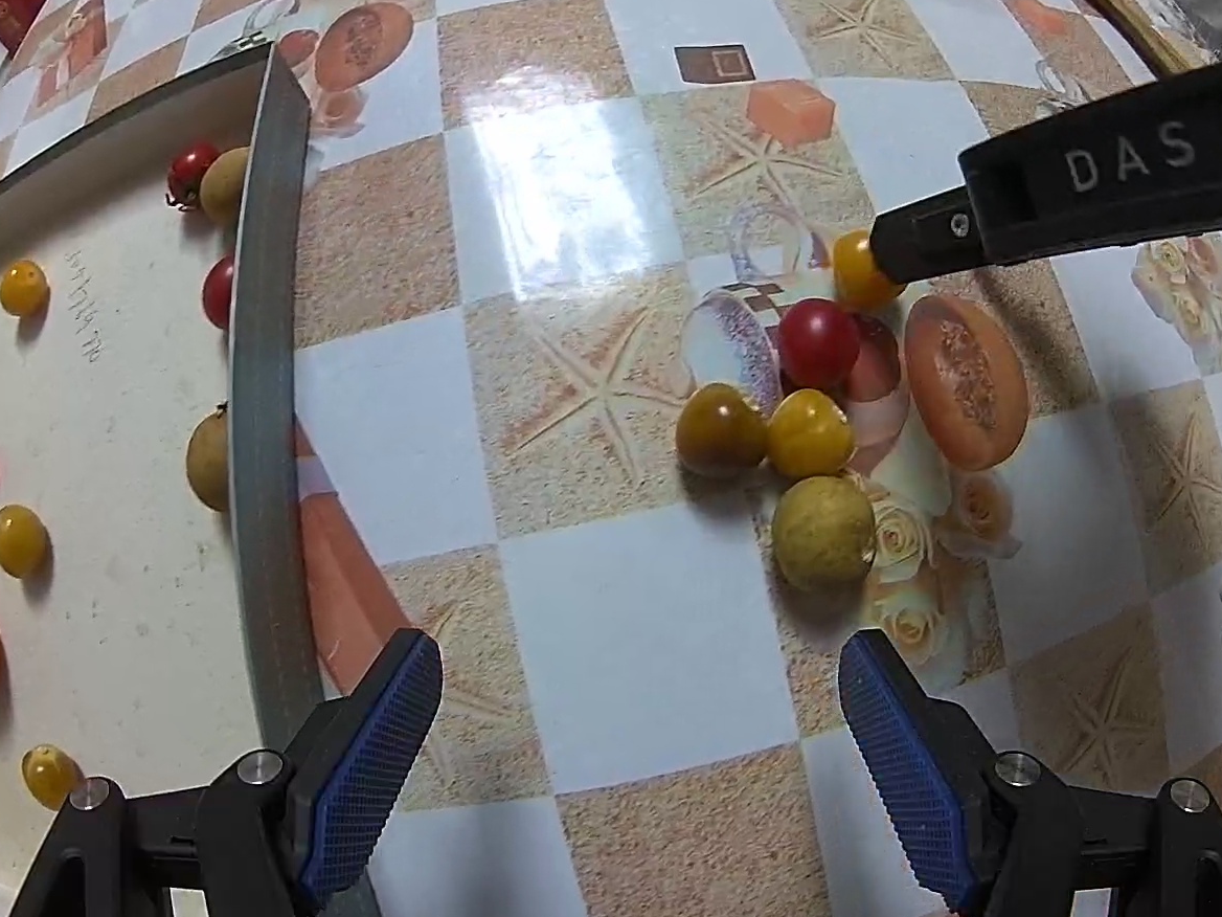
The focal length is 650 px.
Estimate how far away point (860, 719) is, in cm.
10.4
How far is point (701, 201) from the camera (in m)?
0.18
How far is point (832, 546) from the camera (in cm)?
13.8
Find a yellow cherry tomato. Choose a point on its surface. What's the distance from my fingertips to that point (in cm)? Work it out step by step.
Where the fingertips would meet: at (638, 634), depth ~ 13.1 cm
Yellow cherry tomato: at (810, 438), depth ~ 14.7 cm
Ahead = object depth - fingertip depth = 14.7 - 13.1 = 1.6 cm
Right of the fingertips ~ 4.0 cm
Down from the fingertips ~ -4.1 cm
Total distance = sqrt(ahead**2 + right**2 + down**2) = sqrt(1.6**2 + 4.0**2 + (-4.1)**2) = 5.9 cm
